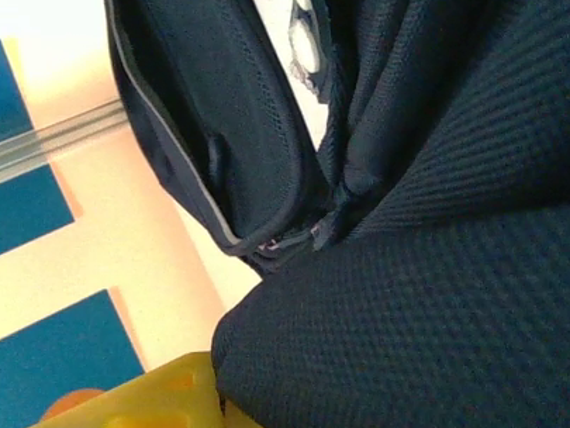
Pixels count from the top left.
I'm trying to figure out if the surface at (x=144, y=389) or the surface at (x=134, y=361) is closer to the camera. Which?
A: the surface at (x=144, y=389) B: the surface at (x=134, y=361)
A
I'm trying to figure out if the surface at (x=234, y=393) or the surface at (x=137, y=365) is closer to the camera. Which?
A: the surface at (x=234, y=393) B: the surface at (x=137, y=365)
A
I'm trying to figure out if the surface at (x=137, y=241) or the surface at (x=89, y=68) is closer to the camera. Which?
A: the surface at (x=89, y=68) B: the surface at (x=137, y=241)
A
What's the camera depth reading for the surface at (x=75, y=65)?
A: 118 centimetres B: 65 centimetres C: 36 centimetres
B
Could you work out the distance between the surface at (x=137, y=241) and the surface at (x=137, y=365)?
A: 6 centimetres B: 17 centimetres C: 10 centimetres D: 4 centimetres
B
